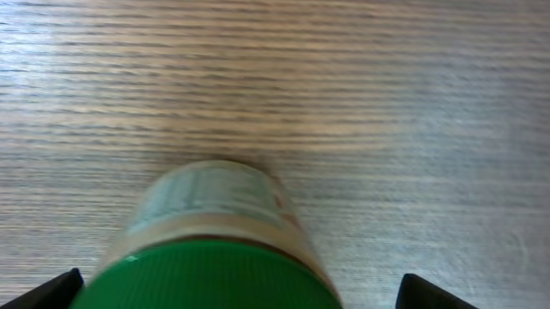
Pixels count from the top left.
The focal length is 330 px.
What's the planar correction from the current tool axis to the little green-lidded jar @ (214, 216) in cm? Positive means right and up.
(-0.6, 2.8)
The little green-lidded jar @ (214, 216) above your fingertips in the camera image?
yes
